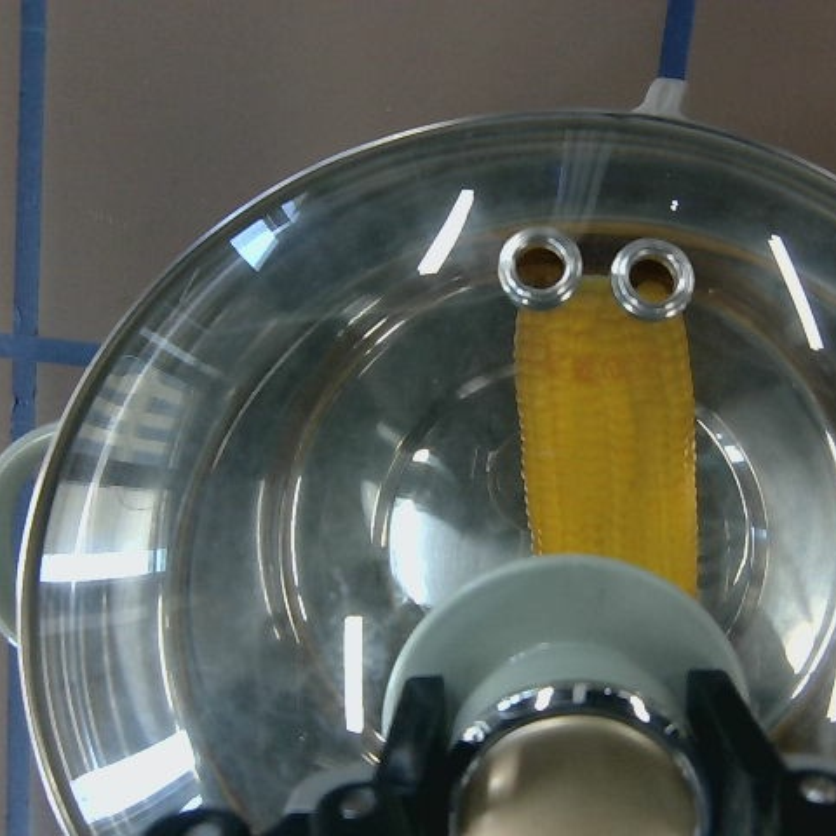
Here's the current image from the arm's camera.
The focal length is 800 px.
Is the corn located at (601, 375) rightward of where the gripper currently is?
Yes
Is the gripper more to the left than the lid located at (281, 474) is?
No
Give the up/down error between the gripper's forward axis and the lid located at (281, 474), measured in the wrist camera view.
Up by 32 mm
For this image, determine the depth of the lid located at (281, 474).
253 mm
How far should I advance the hand so its fingertips are level with the corn located at (601, 375)?
61 mm
